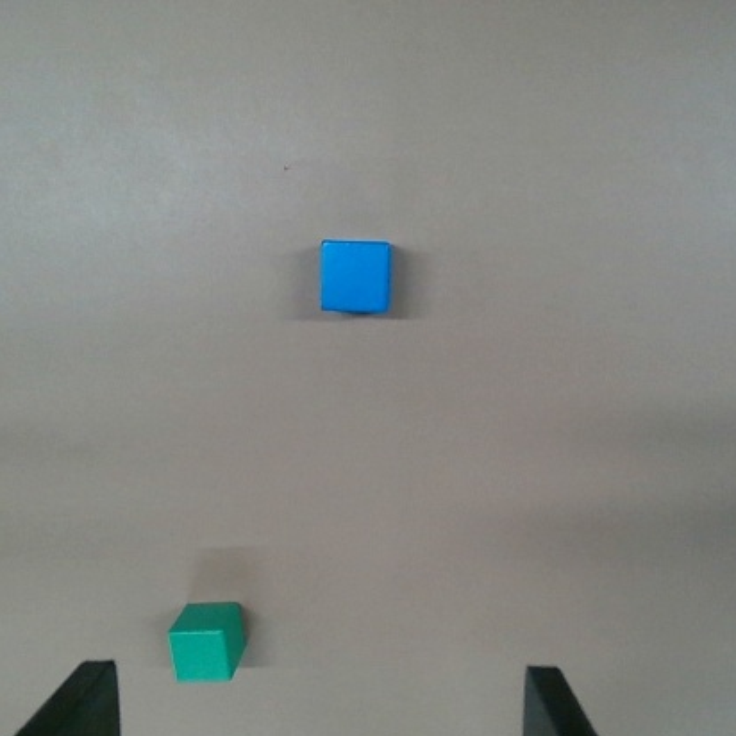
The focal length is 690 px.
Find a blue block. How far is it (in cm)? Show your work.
Pixel: (356, 267)
Edge pixels: (320, 276), (390, 276)
Apparent span = 390 - 320 = 70 px
Physical span ≈ 5.0 cm
Depth = focal length · physical span / apparent span = 690 · 5.0 / 70 = 49.3 cm
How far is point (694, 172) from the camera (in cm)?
51.1
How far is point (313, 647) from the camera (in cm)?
62.9
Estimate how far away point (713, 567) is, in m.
0.586
